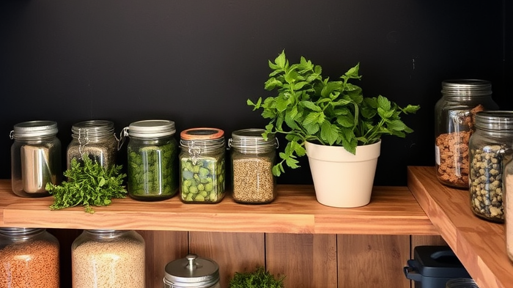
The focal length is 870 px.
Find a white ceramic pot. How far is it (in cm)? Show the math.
Position in the image: (343, 173)
Edges: (311, 167), (373, 178)
Span in the image = √((373 - 311)² + (178 - 167)²) = 63 px
Real span ≈ 10.9 cm
Depth = focal length × real span / span in the image = 870 × 10.9 / 63 = 150.5 cm
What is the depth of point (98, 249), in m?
1.55
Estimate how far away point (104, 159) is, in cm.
164.2
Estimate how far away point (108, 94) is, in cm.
174.3
